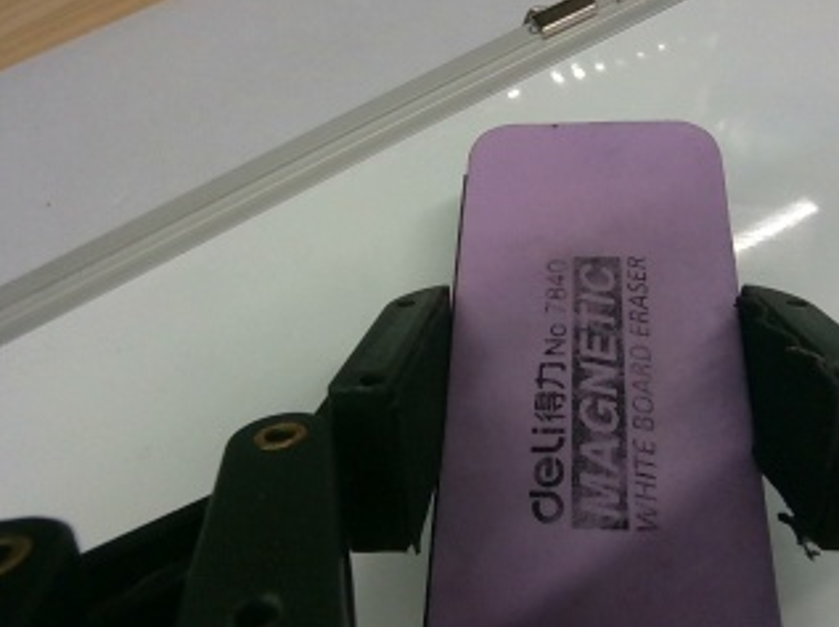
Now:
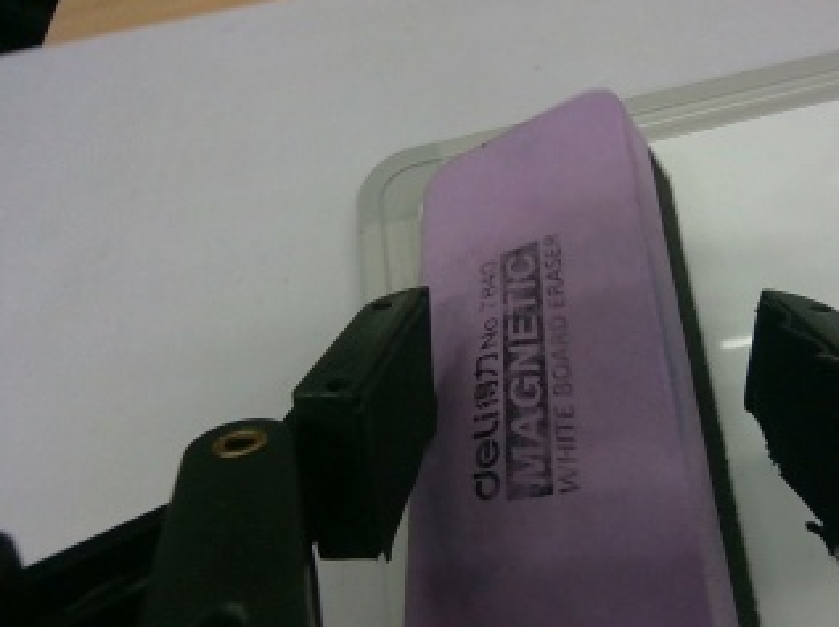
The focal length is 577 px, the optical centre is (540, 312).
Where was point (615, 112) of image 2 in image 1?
moved
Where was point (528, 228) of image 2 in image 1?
moved
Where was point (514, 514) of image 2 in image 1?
moved
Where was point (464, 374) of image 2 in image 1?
moved
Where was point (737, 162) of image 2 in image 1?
[210, 287]
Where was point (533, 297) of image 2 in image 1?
moved
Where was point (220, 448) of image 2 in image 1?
on the gripper
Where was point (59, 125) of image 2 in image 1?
out of view
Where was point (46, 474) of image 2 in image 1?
out of view
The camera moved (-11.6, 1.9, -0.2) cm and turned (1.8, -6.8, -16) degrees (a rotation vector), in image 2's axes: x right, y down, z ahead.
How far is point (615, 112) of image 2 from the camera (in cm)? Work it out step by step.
In image 1: it moved, so can't triangulate
Depth by eye ≈ 10.2 cm
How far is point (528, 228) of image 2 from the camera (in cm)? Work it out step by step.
In image 1: it moved, so can't triangulate
Depth by eye ≈ 9.5 cm
